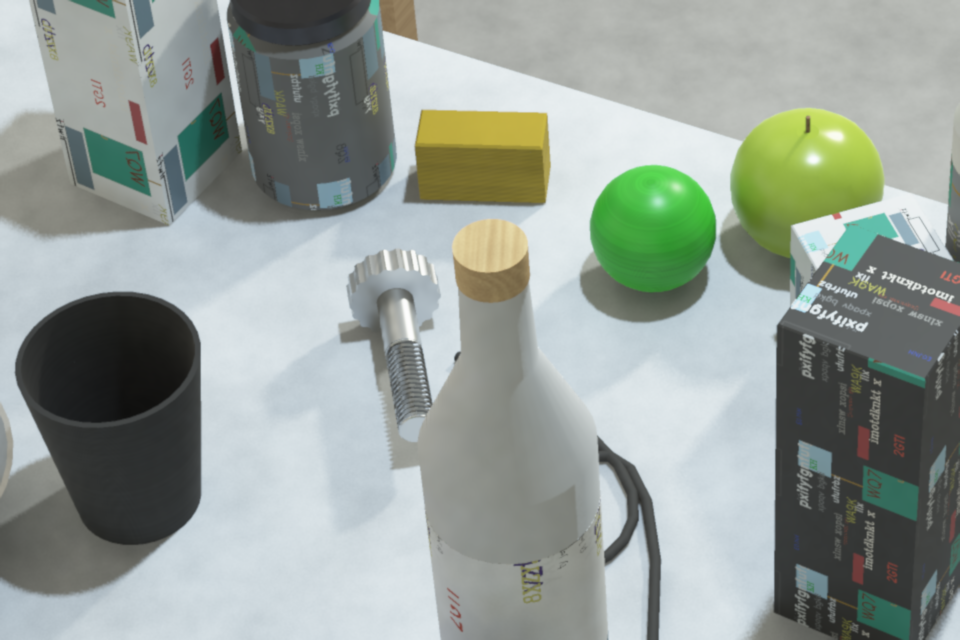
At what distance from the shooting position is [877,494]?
1298mm

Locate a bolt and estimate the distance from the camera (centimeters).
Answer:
[399, 313], 150.9 centimeters

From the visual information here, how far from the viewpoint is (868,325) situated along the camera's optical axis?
1.254m

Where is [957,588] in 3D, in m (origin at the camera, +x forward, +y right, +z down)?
(1.404, 0.228, 0.128)

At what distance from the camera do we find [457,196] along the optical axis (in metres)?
1.609

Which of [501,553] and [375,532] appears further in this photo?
[375,532]

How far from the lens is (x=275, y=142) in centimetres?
157.8

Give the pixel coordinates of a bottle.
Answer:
[510,466]

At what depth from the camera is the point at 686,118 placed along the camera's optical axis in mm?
3044

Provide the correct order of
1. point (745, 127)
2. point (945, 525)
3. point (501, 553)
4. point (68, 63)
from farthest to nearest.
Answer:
point (745, 127), point (68, 63), point (945, 525), point (501, 553)

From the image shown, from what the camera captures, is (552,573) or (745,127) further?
(745,127)

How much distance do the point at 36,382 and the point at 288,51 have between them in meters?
0.231

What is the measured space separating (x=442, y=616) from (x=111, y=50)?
15.76 inches

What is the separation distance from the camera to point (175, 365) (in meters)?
1.447

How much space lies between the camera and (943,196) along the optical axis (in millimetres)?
2939

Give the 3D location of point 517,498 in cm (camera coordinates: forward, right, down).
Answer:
(121.1, 1.5, 7.4)

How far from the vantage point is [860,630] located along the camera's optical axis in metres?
1.371

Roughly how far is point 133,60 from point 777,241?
1.142 ft

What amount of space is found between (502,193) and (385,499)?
0.218 metres
